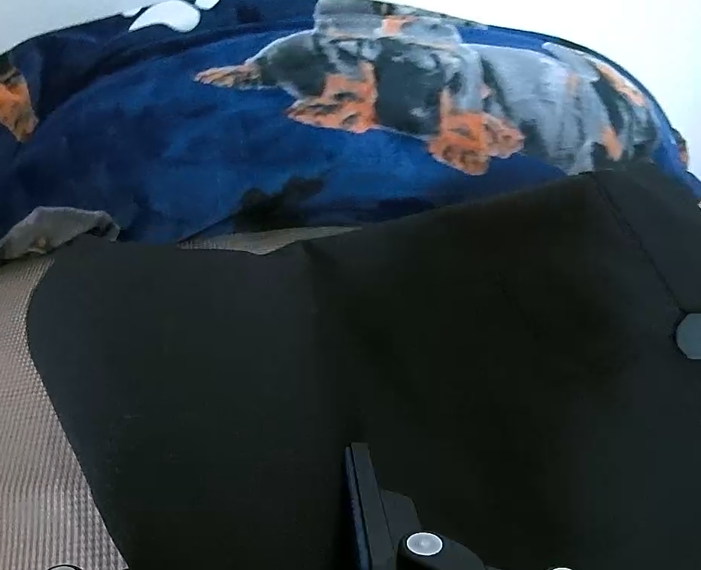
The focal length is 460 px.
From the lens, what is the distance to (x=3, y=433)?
6.60 inches

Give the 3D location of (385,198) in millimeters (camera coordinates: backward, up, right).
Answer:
(-334, 63, 26)

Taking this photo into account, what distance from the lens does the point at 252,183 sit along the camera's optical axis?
0.950 ft

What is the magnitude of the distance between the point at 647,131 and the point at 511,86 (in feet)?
0.558

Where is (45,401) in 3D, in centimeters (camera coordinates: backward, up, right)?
(-18.8, -5.5, -15.1)

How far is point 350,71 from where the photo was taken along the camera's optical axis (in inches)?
12.17

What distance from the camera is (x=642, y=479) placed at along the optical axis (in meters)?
0.129

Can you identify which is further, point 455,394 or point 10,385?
point 10,385

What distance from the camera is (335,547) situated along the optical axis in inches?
4.05

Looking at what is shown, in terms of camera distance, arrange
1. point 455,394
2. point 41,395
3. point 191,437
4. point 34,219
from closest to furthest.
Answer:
1. point 191,437
2. point 455,394
3. point 41,395
4. point 34,219

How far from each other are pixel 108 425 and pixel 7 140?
26.9cm

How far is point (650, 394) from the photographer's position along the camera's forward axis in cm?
14.8

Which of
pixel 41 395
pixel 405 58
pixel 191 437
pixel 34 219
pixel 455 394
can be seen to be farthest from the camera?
pixel 405 58

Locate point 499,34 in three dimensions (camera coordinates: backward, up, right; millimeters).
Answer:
(-392, 248, 150)

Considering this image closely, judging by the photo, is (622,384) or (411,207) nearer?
(622,384)

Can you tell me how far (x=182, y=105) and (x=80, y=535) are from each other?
9.93 inches

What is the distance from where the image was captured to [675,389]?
14.9 cm

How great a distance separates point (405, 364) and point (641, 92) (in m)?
0.478

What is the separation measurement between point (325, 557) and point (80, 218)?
267mm

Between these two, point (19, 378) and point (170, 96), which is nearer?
point (19, 378)

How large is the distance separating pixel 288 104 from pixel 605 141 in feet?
0.940

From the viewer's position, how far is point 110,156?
0.258m

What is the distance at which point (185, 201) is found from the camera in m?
0.279
